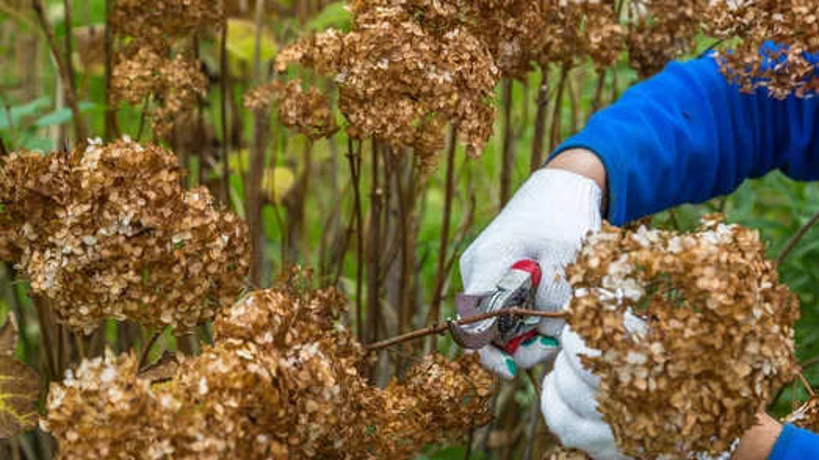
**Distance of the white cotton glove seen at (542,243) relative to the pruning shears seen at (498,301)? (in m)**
0.078 m.

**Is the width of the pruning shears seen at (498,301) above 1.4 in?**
Yes.

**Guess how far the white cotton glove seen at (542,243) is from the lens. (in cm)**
121.5 cm.

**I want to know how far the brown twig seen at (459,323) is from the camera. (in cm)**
109.2 cm.

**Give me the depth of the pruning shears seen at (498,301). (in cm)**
116.0 cm.

